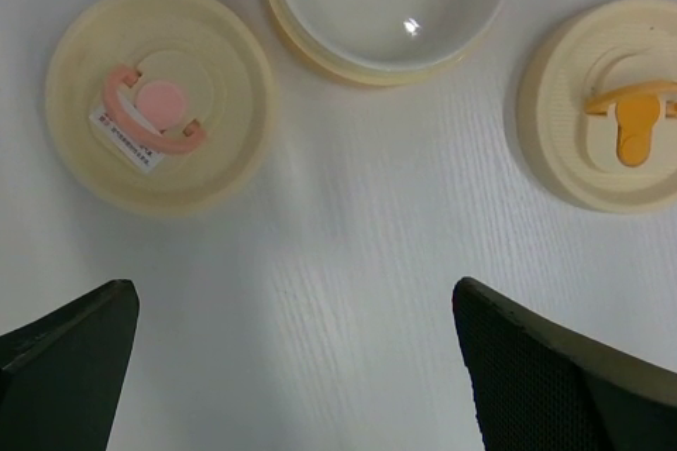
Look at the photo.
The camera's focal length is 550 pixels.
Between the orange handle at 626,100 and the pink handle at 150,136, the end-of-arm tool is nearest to the pink handle.
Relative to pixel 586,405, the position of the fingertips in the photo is higher.
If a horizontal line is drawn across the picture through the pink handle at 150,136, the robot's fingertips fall below it.
